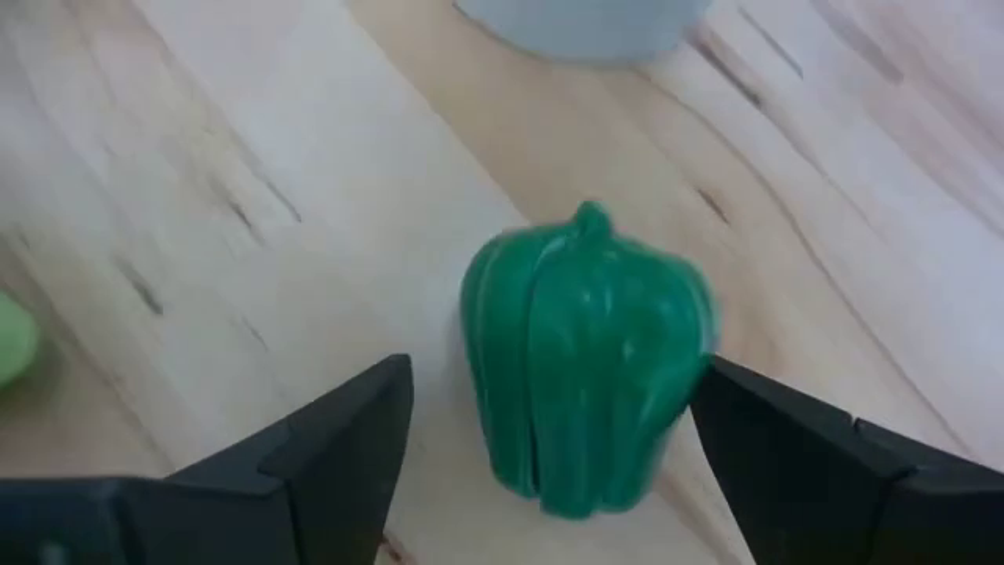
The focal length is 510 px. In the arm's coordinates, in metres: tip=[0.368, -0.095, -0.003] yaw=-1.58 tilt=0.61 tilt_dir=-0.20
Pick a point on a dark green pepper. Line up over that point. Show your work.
Dark green pepper: at (584, 377)
Where the gripper would land: (554, 372)
Error right in the picture ≈ -0.002 m
Error up in the picture ≈ -0.003 m
Picture right, in the arm's axes = (cos(yaw), sin(yaw)) = (cos(-1.58), sin(-1.58)) = (-0.009, -1.000)
Picture up, in the arm's axes = (-sin(yaw), cos(yaw)) = (1.000, -0.009)
Move = error right × picture right + error up × picture up = -0.002 × (-0.009, -1.000) + (-0.003) × (1.000, -0.009) = (-0.003, 0.002) m
Target = tip + move = (0.368, -0.095) + (-0.003, 0.002) = (0.365, -0.093) m
Distance to move = √((-0.003)² + 0.002²) = 0.004 m
Lined up before moving (within 0.02 m)? 0.004 < 0.02, so yes
